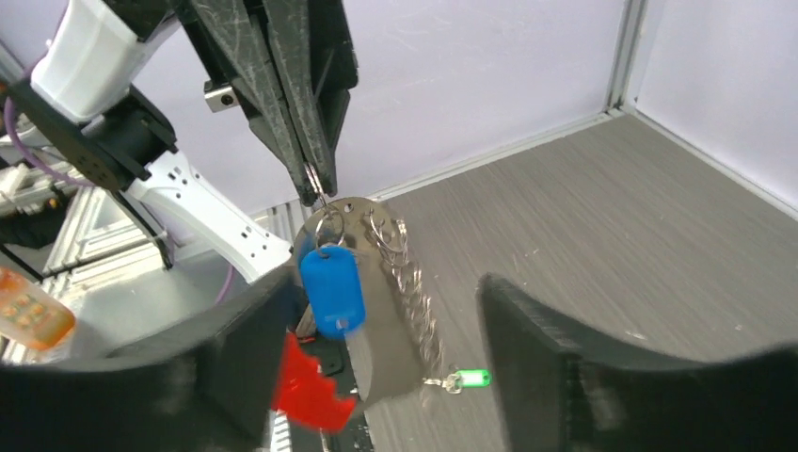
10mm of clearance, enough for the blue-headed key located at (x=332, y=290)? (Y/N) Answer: N.
